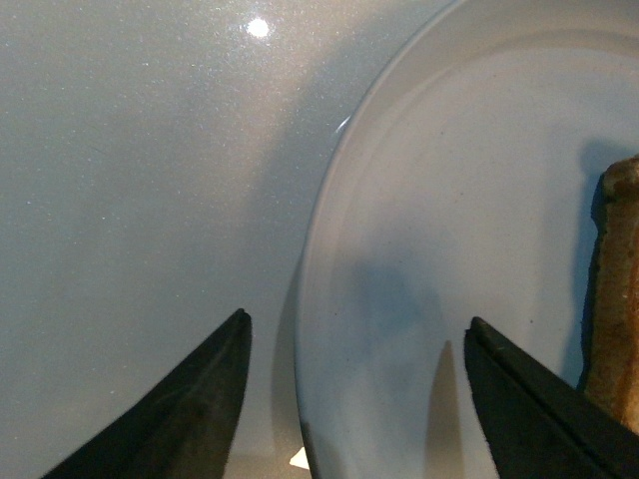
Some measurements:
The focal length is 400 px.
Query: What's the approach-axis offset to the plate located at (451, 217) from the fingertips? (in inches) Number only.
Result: 0.9
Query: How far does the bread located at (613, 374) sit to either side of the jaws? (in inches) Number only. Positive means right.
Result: 2.8
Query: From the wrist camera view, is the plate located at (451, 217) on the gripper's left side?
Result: No
